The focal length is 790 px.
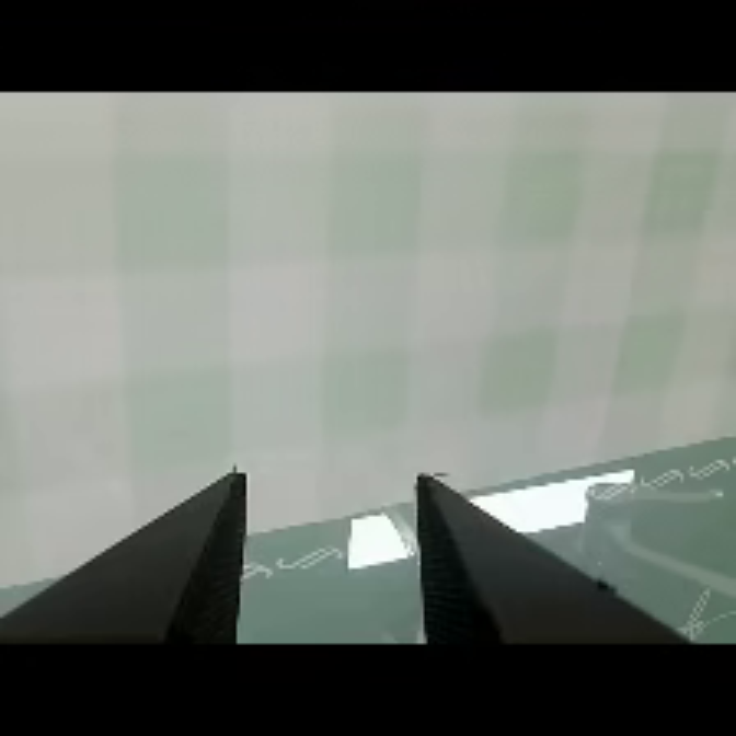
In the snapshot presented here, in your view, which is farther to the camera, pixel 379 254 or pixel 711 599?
pixel 711 599

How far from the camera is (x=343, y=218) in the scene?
0.305 meters

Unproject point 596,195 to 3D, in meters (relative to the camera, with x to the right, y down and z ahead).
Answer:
(0.112, -0.082, 0.349)

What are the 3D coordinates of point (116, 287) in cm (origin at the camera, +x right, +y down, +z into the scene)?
(-8.0, -3.3, 28.0)

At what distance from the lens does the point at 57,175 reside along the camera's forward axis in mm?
259

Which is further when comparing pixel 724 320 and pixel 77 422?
pixel 724 320

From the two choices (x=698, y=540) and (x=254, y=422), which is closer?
(x=254, y=422)

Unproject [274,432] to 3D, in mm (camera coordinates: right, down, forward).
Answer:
(-28, 21, 327)

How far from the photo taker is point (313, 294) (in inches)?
12.27

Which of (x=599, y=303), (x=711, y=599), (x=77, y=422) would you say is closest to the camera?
(x=77, y=422)

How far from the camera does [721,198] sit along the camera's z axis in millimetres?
380

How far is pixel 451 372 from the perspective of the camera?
13.88 inches

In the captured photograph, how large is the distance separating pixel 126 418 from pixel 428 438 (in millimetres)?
136

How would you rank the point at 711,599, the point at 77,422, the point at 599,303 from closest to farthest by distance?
the point at 77,422 < the point at 599,303 < the point at 711,599

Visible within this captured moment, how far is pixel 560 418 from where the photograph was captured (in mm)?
389

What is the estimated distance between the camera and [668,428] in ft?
1.391

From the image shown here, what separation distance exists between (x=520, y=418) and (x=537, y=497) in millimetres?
50

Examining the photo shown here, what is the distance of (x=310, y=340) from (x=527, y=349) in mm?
109

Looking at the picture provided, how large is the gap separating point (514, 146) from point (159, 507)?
0.676 feet

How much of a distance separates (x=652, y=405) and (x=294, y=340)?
207 mm

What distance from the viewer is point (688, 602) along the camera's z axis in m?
0.488

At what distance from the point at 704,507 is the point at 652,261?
0.554 feet

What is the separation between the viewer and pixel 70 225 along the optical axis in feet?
0.875
